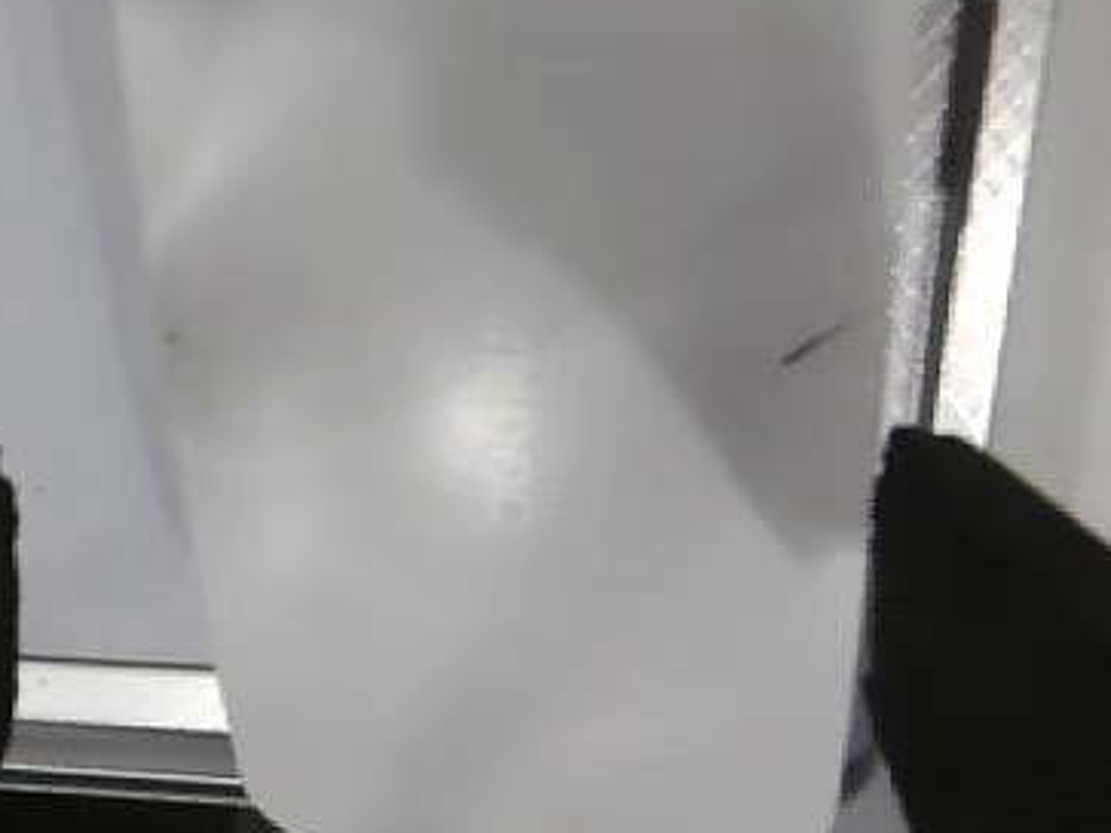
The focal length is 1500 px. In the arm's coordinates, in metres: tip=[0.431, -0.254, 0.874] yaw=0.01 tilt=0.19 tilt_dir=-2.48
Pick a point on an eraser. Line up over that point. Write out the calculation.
Eraser: at (521, 215)
Spot straight below the gripper: (454, 442)
Offset right in the image ≈ 0.004 m
Offset up in the image ≈ 0.022 m
Image right, in the arm's axes = (cos(yaw), sin(yaw)) = (cos(0.01), sin(0.01)) = (1.000, 0.010)
Image up, in the arm's axes = (-sin(yaw), cos(yaw)) = (-0.010, 1.000)
Move = offset right · image right + offset up · image up = 0.004 · (1.000, 0.010) + 0.022 · (-0.010, 1.000) = (0.004, 0.022) m
New position = tip + move = (0.431, -0.254) + (0.004, 0.022) = (0.435, -0.232) m
Distance to move = √(0.004² + 0.022²) = 0.022 m
Lined up to begin with (within 0.02 m)? 0.022 ≥ 0.02, so no
